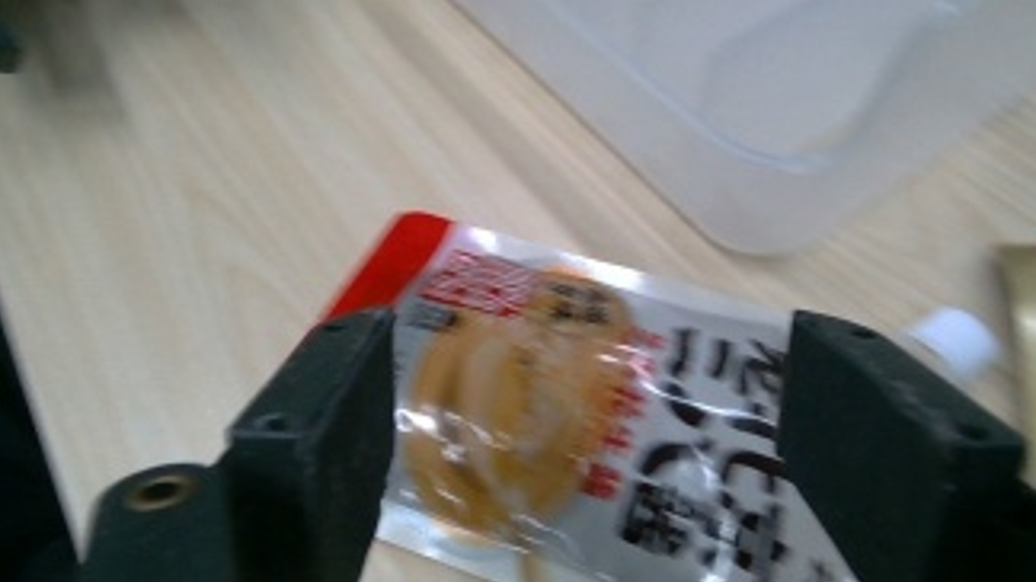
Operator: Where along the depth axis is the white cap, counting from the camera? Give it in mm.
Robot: Somewhere near 165 mm.
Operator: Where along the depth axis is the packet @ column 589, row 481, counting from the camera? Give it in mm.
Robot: Somewhere near 158 mm.
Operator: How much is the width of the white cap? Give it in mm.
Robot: Looks like 18 mm.
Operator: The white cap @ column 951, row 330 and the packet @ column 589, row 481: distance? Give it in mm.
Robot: 94 mm or so.
